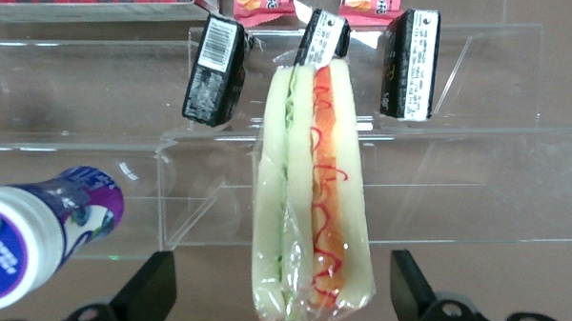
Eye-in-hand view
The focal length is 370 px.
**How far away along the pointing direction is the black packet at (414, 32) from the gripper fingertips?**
4.1in

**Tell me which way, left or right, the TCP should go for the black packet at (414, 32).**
right

